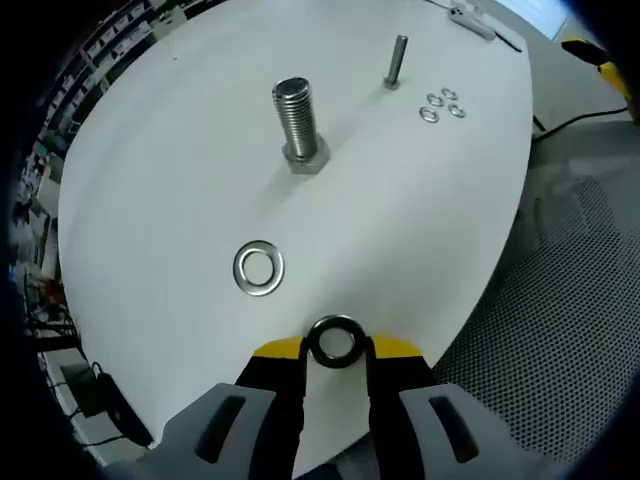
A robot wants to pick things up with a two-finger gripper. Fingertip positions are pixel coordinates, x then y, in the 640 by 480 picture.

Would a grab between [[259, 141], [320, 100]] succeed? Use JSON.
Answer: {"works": true}

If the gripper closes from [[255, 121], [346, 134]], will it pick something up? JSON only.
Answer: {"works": true}

